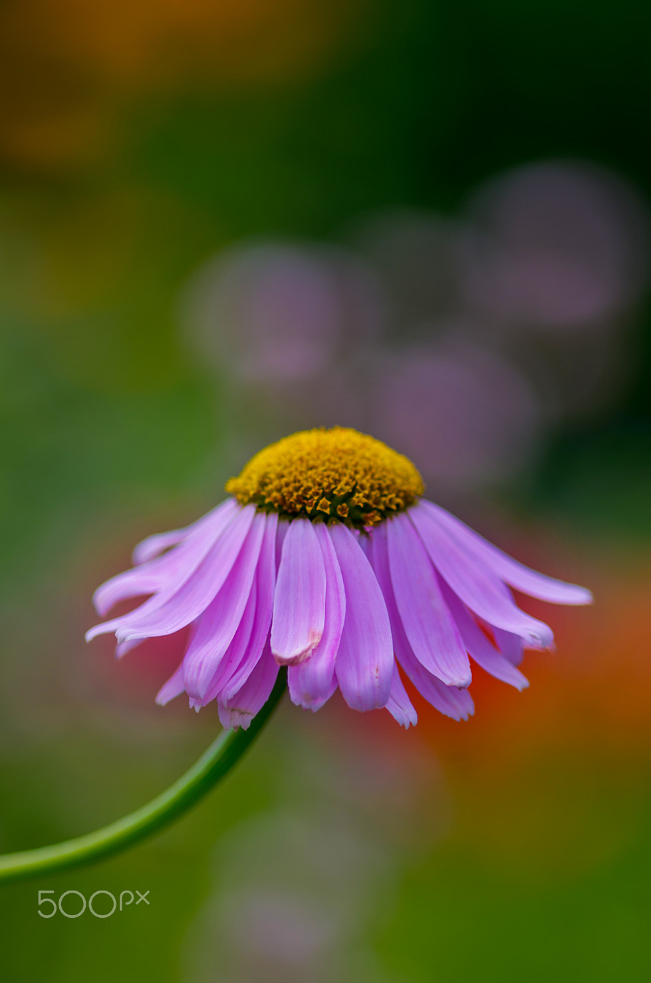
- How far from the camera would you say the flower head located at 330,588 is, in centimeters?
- Roughly 11.3cm from the viewpoint.
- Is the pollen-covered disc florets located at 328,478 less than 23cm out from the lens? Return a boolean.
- True
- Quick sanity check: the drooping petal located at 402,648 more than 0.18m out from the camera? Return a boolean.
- False
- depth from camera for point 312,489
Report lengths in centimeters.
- 12.0cm or so.
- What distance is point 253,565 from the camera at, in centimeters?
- About 11.9cm from the camera.
